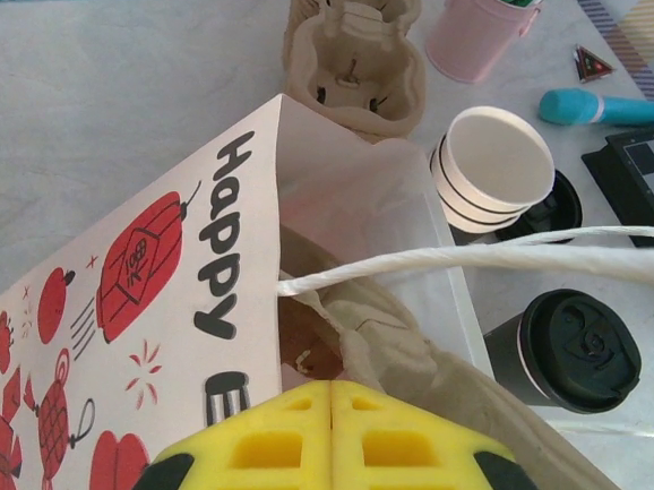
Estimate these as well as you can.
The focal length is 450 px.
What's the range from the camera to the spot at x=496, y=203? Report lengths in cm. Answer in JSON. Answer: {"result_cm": 30.9}
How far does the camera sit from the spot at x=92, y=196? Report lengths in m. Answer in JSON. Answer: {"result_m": 0.395}
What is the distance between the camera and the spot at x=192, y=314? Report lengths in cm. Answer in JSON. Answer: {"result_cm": 13.2}
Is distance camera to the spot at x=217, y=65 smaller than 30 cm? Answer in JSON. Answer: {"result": false}
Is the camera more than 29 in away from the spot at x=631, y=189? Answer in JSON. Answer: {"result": false}
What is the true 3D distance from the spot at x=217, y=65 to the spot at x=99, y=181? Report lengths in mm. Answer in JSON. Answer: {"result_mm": 185}
